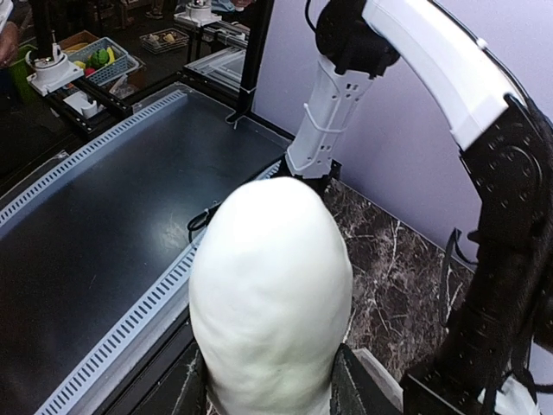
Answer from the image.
<question>how much further back is point (370,239) compared to point (433,69)
Report lengths in centimetres.</question>
<answer>42.3 cm</answer>
